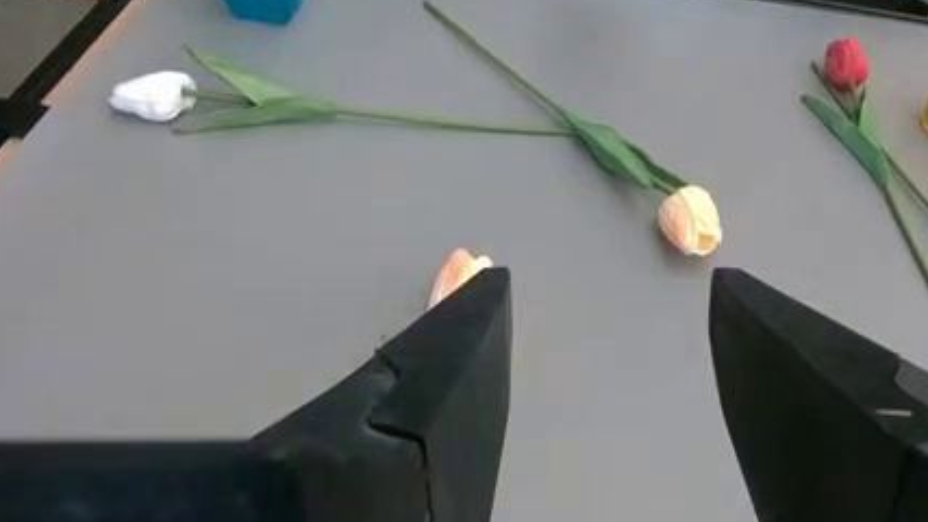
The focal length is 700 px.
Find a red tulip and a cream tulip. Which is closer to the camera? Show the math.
Red tulip: pixel (846, 61), depth ≈ 58.0 cm
Cream tulip: pixel (687, 214), depth ≈ 41.9 cm
Compare the depths: 41.9 < 58.0
Answer: cream tulip
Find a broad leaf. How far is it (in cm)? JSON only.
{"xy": [866, 151], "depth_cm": 52.3}
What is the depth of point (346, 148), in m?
0.452
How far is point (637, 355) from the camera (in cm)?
37.5
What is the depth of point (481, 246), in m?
0.412
